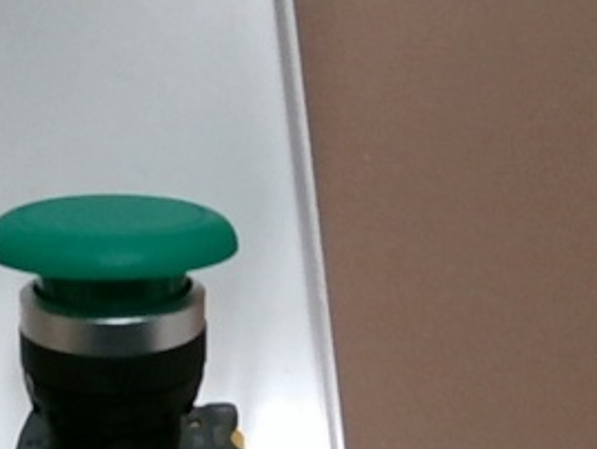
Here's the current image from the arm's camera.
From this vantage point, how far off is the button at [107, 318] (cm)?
12 cm.
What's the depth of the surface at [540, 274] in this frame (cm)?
31 cm.
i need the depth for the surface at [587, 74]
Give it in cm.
31 cm.
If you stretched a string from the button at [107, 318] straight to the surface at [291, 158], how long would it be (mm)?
100 mm.
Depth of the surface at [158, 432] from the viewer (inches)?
5 in.
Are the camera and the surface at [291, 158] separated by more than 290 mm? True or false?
False.
